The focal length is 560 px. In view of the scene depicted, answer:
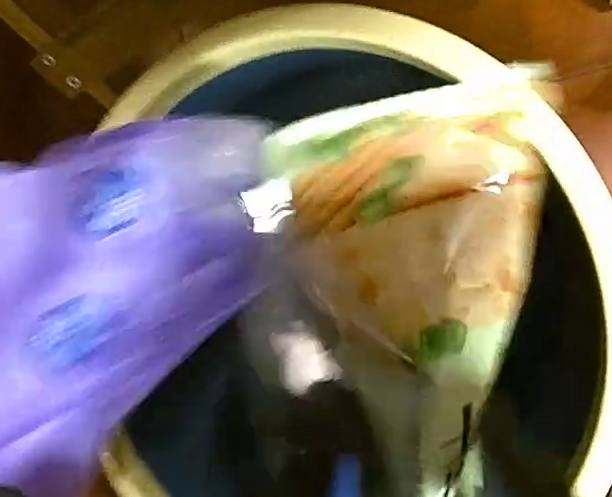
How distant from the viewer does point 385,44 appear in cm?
17.7

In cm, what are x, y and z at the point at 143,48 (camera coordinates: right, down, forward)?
(-11.8, -13.7, 36.3)

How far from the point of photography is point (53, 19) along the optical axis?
1.148 feet

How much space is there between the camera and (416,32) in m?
0.175

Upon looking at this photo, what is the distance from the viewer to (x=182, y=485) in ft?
0.801

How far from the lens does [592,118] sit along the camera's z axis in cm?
35.0

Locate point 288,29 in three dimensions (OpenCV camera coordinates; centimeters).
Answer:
(-0.9, -7.7, 18.7)

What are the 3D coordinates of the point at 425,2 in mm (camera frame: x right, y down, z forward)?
(85, -191, 395)

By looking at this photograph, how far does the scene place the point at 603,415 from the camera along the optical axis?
5.96 inches

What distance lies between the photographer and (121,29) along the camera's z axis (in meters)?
0.344

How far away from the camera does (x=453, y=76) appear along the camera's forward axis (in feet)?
0.563

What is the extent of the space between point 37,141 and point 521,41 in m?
0.526

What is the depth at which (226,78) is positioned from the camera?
21.0 cm
